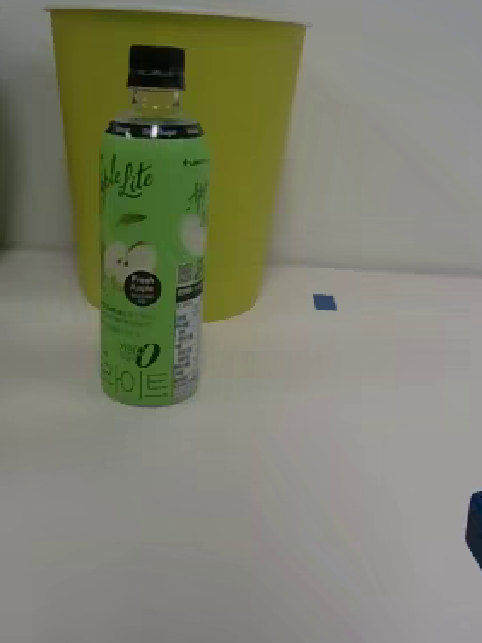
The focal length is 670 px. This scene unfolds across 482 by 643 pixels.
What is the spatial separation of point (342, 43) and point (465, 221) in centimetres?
21.9

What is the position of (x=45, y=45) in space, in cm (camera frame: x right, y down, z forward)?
(-18.4, -25.9, 62.2)

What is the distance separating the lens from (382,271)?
0.719 meters

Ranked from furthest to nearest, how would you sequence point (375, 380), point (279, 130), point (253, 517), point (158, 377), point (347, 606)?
1. point (279, 130)
2. point (375, 380)
3. point (158, 377)
4. point (253, 517)
5. point (347, 606)

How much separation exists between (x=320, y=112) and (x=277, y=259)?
0.508ft

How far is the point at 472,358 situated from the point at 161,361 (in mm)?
255

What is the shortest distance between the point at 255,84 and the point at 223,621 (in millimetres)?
359

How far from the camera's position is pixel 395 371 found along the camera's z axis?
0.491 meters

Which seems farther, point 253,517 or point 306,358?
point 306,358

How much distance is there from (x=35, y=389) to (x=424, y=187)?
44.6 centimetres

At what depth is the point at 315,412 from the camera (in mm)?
426

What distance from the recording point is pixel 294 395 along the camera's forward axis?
1.462 feet

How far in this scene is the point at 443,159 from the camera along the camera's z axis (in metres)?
0.673

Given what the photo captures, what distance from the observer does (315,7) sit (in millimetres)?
613

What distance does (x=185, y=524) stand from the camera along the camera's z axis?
319mm

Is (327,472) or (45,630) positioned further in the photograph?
(327,472)

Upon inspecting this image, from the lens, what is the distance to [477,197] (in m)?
0.688

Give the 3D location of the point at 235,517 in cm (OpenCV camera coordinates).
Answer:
(-0.3, 9.5, 32.6)

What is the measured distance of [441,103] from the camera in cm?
65.0

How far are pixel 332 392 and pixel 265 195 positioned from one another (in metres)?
0.178

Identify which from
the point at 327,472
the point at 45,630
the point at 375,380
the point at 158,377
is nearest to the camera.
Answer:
the point at 45,630

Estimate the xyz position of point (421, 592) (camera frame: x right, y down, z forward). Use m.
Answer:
(0.077, 0.117, 0.289)

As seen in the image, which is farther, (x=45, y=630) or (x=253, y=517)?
(x=253, y=517)
